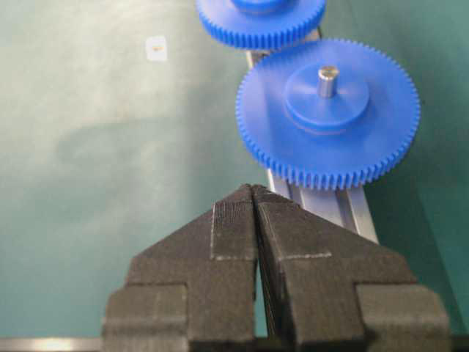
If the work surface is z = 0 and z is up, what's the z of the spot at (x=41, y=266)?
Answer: 0.0 centimeters.
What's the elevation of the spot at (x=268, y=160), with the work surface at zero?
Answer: 5.2 centimeters.
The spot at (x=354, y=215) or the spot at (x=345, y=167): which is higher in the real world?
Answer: The spot at (x=345, y=167).
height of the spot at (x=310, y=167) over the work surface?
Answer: 5.7 centimeters.
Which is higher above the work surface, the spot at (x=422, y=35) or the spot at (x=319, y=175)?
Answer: The spot at (x=319, y=175).
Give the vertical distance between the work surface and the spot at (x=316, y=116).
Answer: 6.7 centimeters.
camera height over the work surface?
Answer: 31.8 centimeters.
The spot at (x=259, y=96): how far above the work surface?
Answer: 5.6 centimeters.
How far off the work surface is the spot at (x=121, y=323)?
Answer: 25.1 centimeters.
